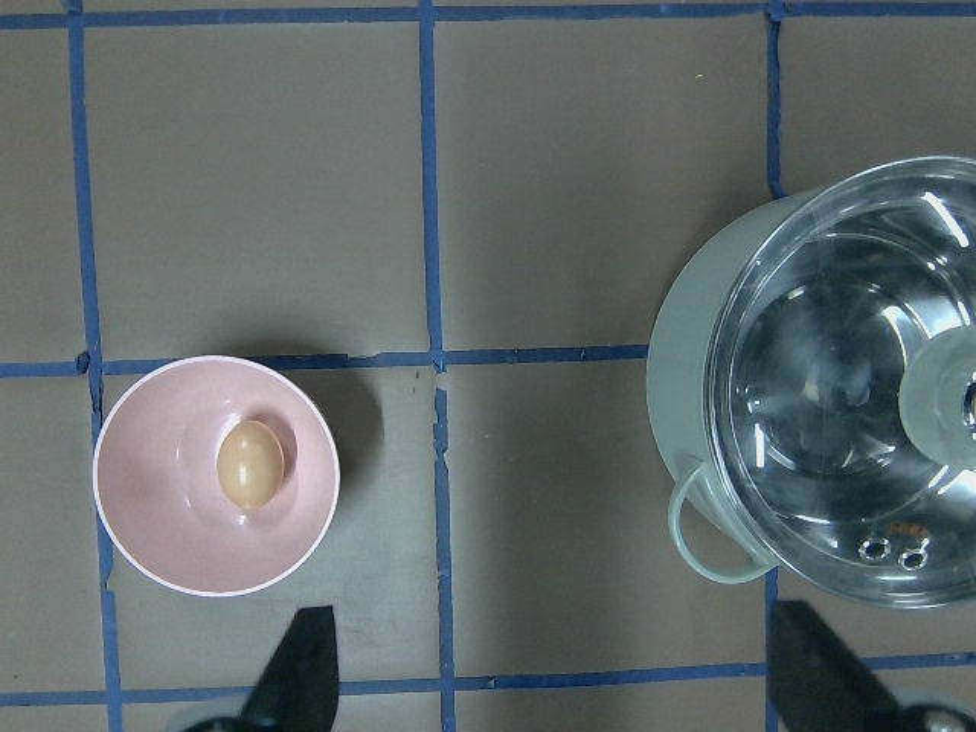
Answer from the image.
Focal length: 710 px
Does shifting the gripper rightward move it away from the pot at pixel x=687, y=351? (Y/N) N
As the image shows it, is the egg left or right of the pot at pixel x=687, y=351? left
In the direction the gripper is pointing, would moving 30 centimeters leave the fingertips short of the pot at pixel x=687, y=351? (Y/N) N
To bring the pot at pixel x=687, y=351 over to the egg, does the robot need to move it down or up in the image? down
